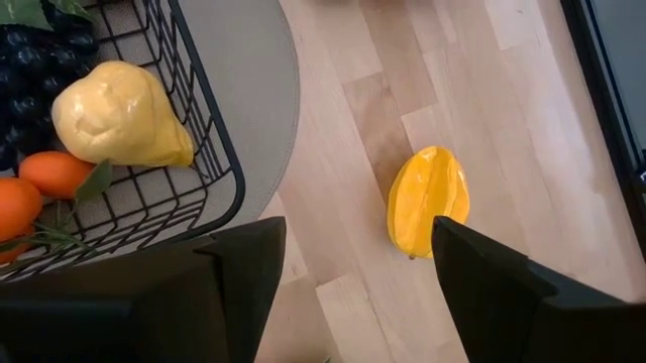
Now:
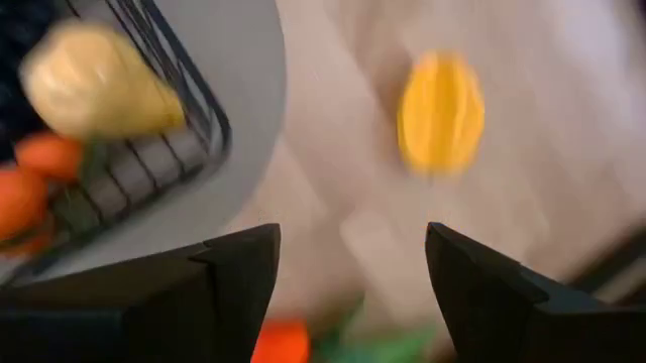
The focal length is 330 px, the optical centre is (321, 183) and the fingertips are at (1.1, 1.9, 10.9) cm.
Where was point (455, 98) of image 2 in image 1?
[448, 184]
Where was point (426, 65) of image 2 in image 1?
[424, 152]
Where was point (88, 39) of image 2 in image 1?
[125, 74]
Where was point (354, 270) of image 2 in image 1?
[324, 331]
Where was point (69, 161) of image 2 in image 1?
[69, 180]
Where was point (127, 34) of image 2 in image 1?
[159, 75]
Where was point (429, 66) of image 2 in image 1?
[427, 152]
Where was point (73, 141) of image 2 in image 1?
[81, 163]
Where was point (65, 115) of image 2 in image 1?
[82, 139]
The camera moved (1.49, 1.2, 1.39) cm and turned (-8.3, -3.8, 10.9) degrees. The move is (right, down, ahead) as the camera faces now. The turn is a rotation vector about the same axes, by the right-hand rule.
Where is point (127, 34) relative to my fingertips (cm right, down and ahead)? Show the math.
Same point in image 1: (159, 75)
Lens distortion: small
Corrected for the turn = (159, 75) rotated by (8.3, 3.8, -10.9) degrees = (155, 56)
Shift in x = 155 − 127 = 28 px
Pixels from centre = 155 − 321 = -166 px
Depth = (focal length × move right − pixels from centre × move ahead) / shift = (330 × 1.49 − (-166) × 1.39) / 28 = (491.7 − (-230.74)) / 28 = 722.44 / 28 = 25.8 cm
Right of the camera ≈ -15.4 cm
Down from the camera ≈ -11.8 cm
From the fingertips = (right, down, depth) − fingertips = (-15.4, -11.8, 25.8) − (1.1, 1.9, 10.9) = (-16.5, -13.7, 14.9) cm
Between the fingers? no
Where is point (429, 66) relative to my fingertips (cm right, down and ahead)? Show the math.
Same point in image 1: (427, 152)
Lens distortion: small, but there's too little parallax to triangulate reliably
Estimated depth ≈ 26.4 cm
Right of the camera = (x − centre x) × depth / focal length = (429 − 321) × 26.4 / 330 = 8.6 cm
Down from the camera = (y − centre y) × depth / focal length = (66 − 183) × 26.4 / 330 = -9.4 cm
From the fingertips = (right, down, depth) − fingertips = (8.6, -9.4, 26.4) − (1.1, 1.9, 10.9) = (7.5, -11.3, 15.5) cm
Between the fingers? no
